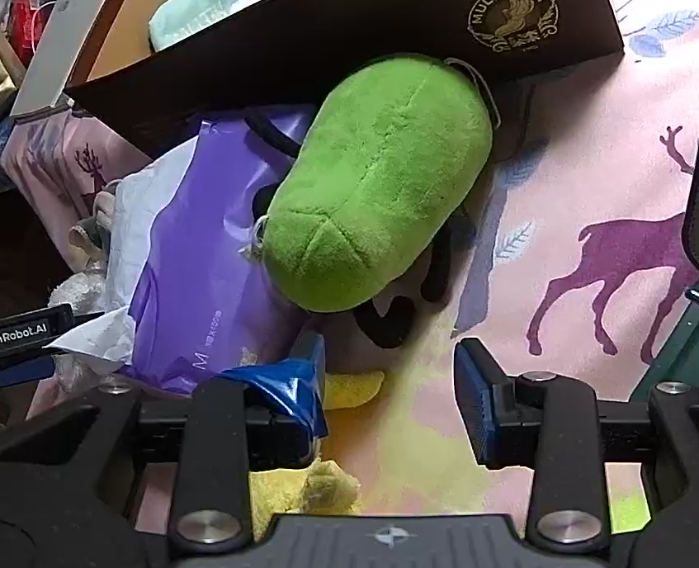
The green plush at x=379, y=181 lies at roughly 22.7 cm from the camera.
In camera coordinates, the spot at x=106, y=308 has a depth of 29.3 cm.
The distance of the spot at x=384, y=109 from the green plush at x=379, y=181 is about 3.1 cm.
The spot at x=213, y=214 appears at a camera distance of 27.4 cm.
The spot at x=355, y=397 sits 26.1 cm from the camera.
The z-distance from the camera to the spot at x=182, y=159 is 30.1 cm.
